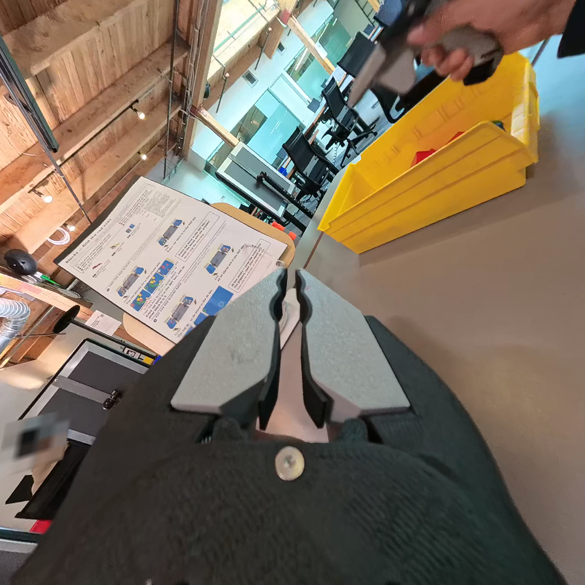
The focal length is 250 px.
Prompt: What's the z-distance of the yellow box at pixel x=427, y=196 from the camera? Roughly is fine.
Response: 34 cm

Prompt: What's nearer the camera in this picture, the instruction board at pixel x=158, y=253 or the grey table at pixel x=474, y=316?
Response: The grey table

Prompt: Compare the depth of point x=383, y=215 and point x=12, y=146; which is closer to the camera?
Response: Point x=383, y=215

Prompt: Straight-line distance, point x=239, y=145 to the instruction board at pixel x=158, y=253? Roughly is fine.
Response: 78 cm

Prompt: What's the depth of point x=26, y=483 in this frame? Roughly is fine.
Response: 240 cm

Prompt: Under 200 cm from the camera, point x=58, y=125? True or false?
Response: False

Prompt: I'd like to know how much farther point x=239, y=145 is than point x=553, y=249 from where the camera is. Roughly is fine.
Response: 84 cm

